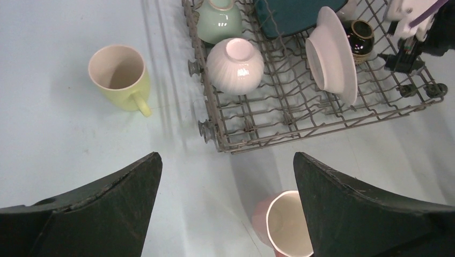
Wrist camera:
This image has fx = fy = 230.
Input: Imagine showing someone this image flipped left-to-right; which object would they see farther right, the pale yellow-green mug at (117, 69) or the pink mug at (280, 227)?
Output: The pale yellow-green mug
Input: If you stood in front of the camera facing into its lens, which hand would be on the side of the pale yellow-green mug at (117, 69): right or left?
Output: Right
